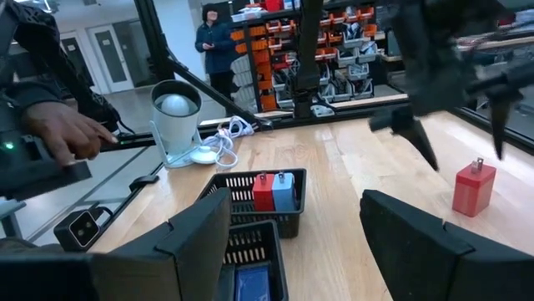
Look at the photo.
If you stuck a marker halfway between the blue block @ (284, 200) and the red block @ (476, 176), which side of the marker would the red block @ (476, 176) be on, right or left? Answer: right
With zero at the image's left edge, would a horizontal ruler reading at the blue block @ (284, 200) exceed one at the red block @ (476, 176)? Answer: no
